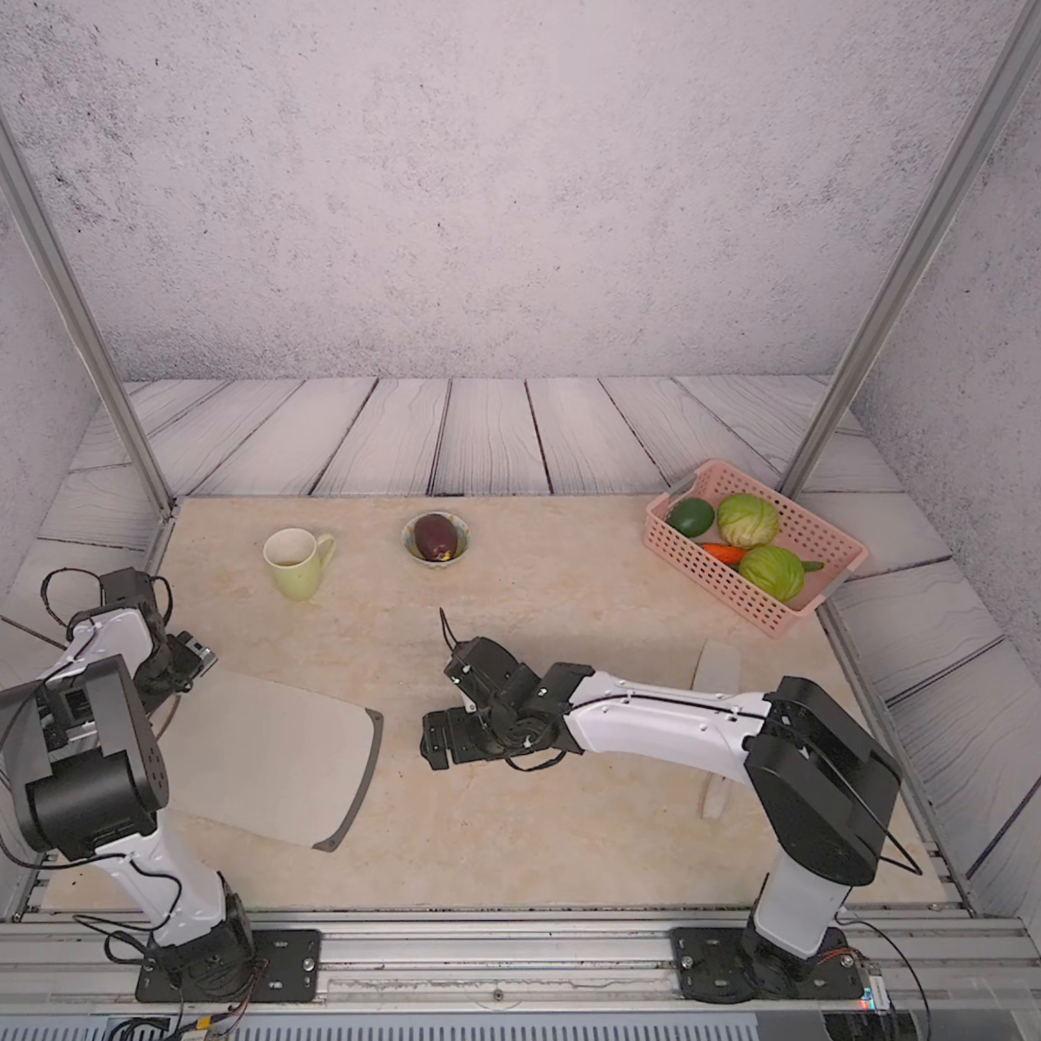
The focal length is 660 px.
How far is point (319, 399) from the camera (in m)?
1.105
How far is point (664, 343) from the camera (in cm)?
103.1
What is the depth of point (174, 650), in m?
0.881
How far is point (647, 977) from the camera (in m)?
0.743
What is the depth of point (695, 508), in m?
1.158
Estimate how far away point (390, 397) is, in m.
1.105
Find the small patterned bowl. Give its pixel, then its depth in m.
(437, 540), 1.089 m
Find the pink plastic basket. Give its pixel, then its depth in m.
(803, 530), 1.113 m
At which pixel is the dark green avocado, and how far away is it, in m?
(691, 517), 1.151 m
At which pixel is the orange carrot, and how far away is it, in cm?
(724, 554), 111.3 cm
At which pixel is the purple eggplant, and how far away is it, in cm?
(436, 536), 110.0 cm
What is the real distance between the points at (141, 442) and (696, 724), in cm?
101.4
